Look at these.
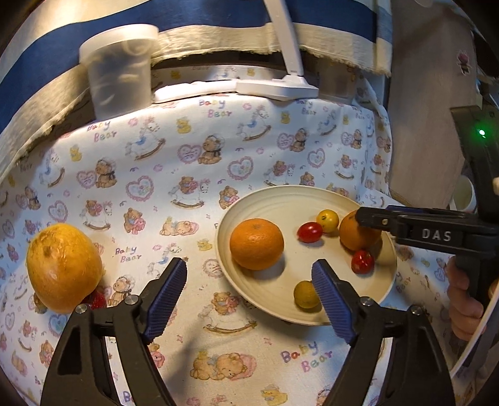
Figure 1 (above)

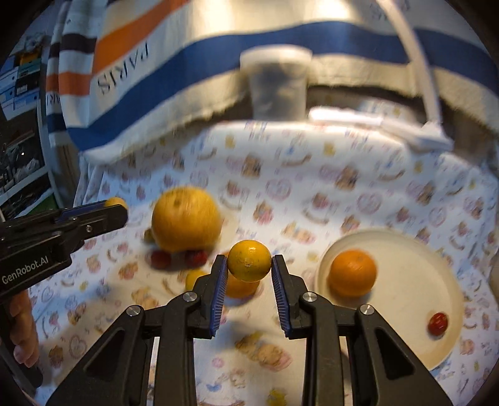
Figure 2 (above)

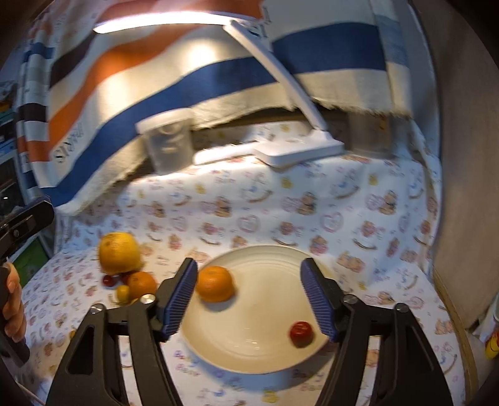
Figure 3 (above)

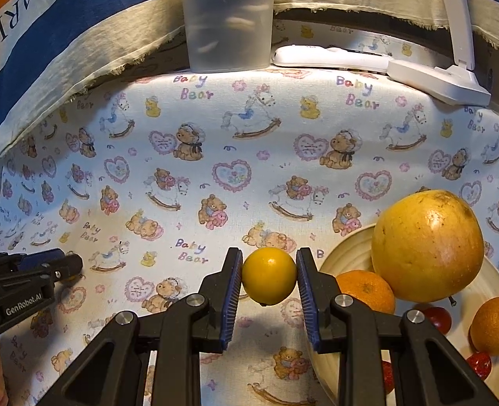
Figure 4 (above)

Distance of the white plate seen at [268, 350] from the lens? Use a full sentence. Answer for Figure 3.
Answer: The white plate seen at [268, 350] is at a depth of 16.0 cm.
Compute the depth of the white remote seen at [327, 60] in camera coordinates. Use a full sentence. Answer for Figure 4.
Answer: Measured from the camera, the white remote seen at [327, 60] is 18.5 cm away.
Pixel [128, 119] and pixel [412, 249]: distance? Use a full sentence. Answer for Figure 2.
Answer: Between pixel [128, 119] and pixel [412, 249], the distance is 46.6 cm.
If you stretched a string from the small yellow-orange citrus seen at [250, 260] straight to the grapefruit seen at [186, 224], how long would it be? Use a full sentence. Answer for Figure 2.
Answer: The estimated distance from the grapefruit seen at [186, 224] to the small yellow-orange citrus seen at [250, 260] is 10.2 cm.
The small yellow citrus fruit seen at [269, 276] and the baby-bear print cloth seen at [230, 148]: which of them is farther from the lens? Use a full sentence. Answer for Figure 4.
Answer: Of the small yellow citrus fruit seen at [269, 276] and the baby-bear print cloth seen at [230, 148], the more remote from the camera is the baby-bear print cloth.
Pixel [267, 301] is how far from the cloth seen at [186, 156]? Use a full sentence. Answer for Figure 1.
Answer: The cloth seen at [186, 156] and pixel [267, 301] are 17.6 cm apart.
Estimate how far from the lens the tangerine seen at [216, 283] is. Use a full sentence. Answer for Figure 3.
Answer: Along the camera's viewing axis, the tangerine seen at [216, 283] is 21.5 cm out.
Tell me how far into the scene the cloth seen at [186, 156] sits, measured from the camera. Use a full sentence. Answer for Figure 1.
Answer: The image puts the cloth seen at [186, 156] at a depth of 21.3 cm.
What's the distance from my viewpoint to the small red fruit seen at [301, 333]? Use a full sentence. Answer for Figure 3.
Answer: Relative to the camera, the small red fruit seen at [301, 333] sits at a depth of 15.6 cm.
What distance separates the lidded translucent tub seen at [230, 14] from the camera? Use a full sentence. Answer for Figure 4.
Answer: From where the picture was taken, the lidded translucent tub seen at [230, 14] is about 14.7 cm away.
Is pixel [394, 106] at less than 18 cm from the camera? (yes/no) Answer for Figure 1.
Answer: no
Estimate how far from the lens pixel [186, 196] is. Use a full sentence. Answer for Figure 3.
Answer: Along the camera's viewing axis, pixel [186, 196] is 30.2 cm out.
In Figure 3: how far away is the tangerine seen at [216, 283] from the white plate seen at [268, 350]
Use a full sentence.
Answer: The segment joining the white plate seen at [268, 350] and the tangerine seen at [216, 283] has a length of 10.0 cm.
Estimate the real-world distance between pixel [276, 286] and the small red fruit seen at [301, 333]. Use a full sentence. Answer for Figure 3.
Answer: As the crow flies, pixel [276, 286] to the small red fruit seen at [301, 333] is 8.6 cm.
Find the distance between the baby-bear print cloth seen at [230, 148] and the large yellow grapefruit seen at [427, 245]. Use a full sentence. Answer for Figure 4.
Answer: The estimated distance from the large yellow grapefruit seen at [427, 245] to the baby-bear print cloth seen at [230, 148] is 16.6 cm.
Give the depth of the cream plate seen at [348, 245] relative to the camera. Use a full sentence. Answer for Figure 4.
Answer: The camera is separated from the cream plate seen at [348, 245] by 18.0 cm.
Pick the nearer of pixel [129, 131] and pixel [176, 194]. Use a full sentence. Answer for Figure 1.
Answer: Of pixel [129, 131] and pixel [176, 194], the lower depth value goes to pixel [129, 131].
